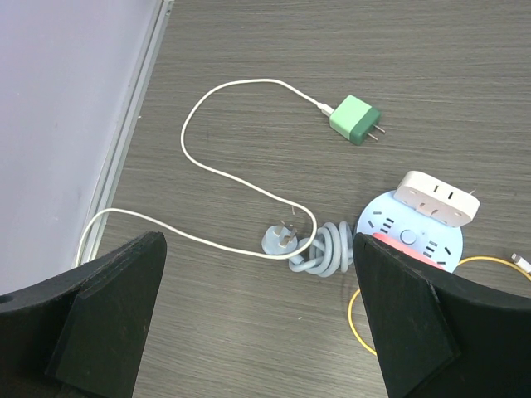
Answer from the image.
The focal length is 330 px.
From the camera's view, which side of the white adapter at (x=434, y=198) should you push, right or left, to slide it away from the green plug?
left

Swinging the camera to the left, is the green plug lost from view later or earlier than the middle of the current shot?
earlier

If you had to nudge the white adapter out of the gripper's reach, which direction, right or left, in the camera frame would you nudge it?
right

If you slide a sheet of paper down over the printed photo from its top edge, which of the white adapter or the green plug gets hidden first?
the green plug

